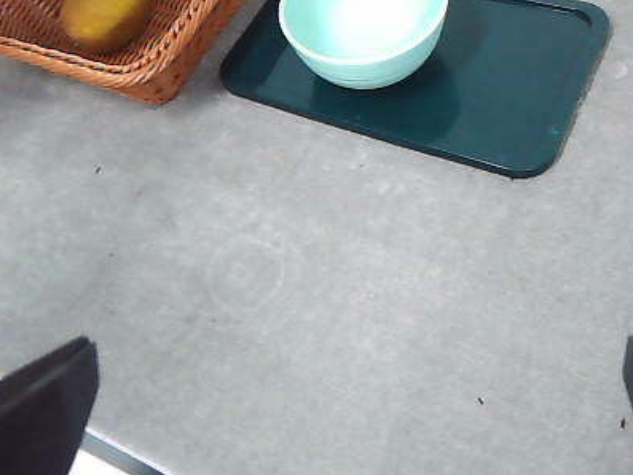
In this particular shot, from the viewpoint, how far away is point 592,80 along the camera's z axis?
0.491 m

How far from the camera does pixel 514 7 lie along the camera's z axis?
0.536 metres

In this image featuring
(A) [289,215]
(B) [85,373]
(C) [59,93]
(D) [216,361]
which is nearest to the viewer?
(B) [85,373]

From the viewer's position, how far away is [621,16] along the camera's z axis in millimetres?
513

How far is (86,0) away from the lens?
1.795 ft

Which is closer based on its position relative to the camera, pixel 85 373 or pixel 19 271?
pixel 85 373

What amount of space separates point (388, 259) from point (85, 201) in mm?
227

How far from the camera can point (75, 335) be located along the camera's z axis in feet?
1.554

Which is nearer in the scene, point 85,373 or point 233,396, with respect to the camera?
point 85,373

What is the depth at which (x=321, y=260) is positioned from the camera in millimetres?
464

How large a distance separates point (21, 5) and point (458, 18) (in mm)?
355

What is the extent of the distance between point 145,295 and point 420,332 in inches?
7.08

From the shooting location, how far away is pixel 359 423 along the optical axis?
40.8 cm

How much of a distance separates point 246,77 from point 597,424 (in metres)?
0.349

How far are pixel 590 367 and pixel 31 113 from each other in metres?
0.457

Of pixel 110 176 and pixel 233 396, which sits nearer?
pixel 233 396

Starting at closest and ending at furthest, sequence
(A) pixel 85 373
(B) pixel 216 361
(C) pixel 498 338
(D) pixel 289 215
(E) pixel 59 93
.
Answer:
(A) pixel 85 373, (C) pixel 498 338, (B) pixel 216 361, (D) pixel 289 215, (E) pixel 59 93

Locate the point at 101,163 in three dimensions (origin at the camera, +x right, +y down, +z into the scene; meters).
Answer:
(-0.160, -0.056, 0.545)

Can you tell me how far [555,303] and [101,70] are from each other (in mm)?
343

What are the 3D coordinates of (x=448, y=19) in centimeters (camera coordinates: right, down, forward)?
(10.3, -16.9, 54.4)

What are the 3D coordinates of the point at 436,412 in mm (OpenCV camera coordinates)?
(66, 96, 402)

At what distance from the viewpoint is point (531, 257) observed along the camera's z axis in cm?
43.5

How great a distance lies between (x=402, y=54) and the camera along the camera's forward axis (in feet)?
1.513
